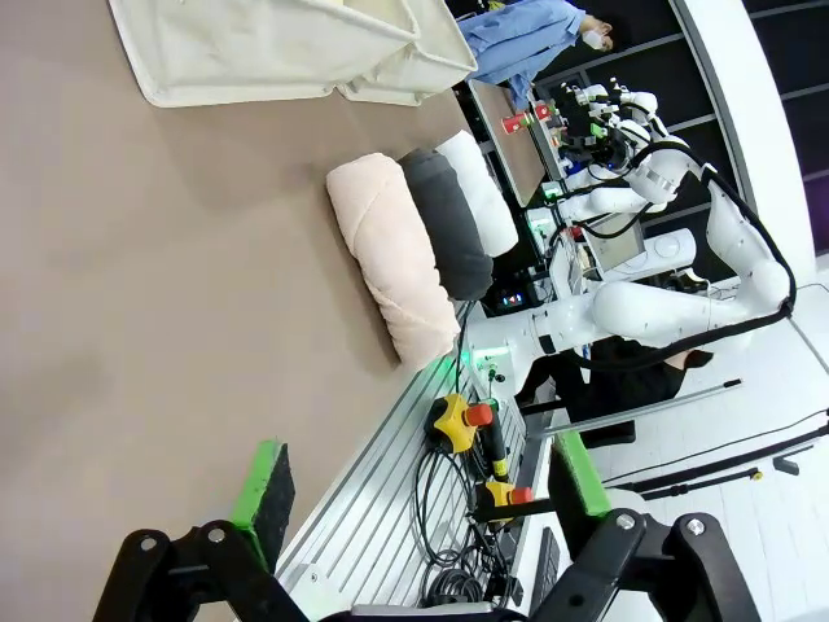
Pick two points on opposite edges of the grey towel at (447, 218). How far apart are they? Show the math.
True size ≈ 20.6 cm
Edge pixels: (424, 151), (476, 298)
Size in pixels = √((476 − 424)² + (298 − 151)²) = 156 px
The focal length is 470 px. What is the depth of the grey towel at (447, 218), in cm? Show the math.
Depth = focal length × true size ÷ size in pixels = 470 × 20.6 ÷ 156 = 62.1 cm
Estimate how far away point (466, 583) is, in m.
0.71
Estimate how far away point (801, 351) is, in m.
2.57
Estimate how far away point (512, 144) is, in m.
2.14
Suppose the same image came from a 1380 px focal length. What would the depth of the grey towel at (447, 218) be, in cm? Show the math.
Depth = focal length × true size ÷ size in pixels = 1380 × 20.6 ÷ 156 = 182.2 cm
